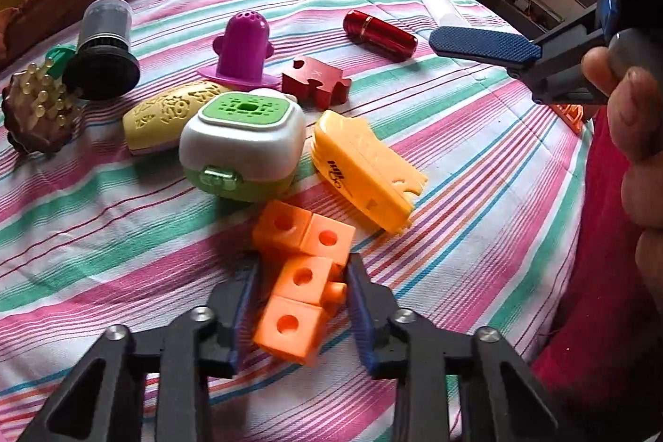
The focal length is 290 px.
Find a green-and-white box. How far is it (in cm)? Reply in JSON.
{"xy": [242, 142], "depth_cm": 10.5}
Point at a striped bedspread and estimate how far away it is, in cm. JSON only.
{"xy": [68, 232], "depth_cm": 11.9}
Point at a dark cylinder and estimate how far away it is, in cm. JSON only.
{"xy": [106, 53], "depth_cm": 13.3}
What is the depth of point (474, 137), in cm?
19.1
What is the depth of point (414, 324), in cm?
7.2
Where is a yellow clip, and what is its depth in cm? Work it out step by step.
Position in the image: (365, 170)
Endpoints: (315, 123), (412, 211)
Span in pixels = sqrt((412 - 315)**2 + (211 - 123)**2) = 131 px
Physical span ~ 6.4 cm
Depth = focal length * physical span / span in pixels = 290 * 6.4 / 131 = 14.2 cm
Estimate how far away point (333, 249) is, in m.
0.113
